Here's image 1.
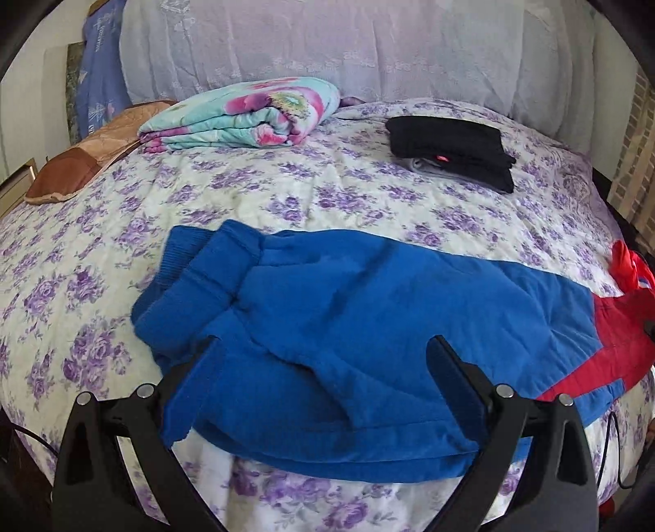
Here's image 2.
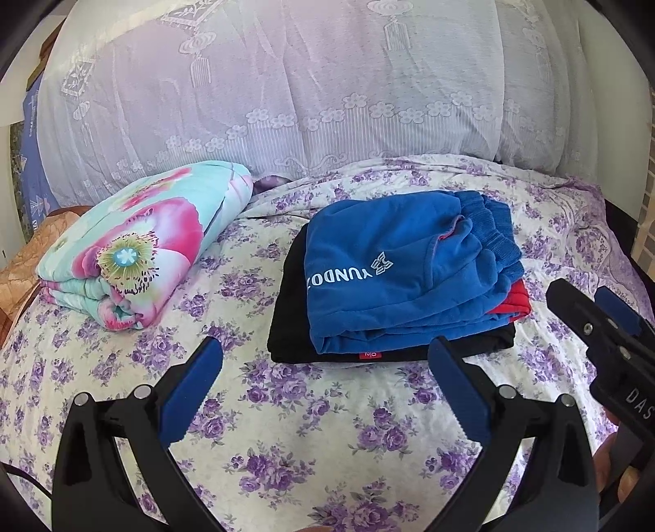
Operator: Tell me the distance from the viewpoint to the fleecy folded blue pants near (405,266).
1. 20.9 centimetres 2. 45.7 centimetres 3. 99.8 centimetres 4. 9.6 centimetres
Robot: 1. 20.9 centimetres
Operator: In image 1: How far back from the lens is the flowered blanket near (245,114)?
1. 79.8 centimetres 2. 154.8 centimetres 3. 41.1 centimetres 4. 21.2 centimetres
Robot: 3. 41.1 centimetres
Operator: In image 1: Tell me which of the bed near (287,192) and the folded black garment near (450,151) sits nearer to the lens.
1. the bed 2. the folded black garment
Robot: 1. the bed
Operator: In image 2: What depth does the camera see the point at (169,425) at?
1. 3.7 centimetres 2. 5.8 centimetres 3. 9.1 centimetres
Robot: 2. 5.8 centimetres
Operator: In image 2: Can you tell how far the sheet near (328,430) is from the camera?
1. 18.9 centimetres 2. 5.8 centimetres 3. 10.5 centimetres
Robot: 1. 18.9 centimetres
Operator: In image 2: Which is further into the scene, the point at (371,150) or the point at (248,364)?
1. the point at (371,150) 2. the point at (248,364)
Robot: 1. the point at (371,150)
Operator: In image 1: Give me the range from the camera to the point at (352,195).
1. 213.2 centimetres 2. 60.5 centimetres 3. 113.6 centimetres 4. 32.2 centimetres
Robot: 4. 32.2 centimetres
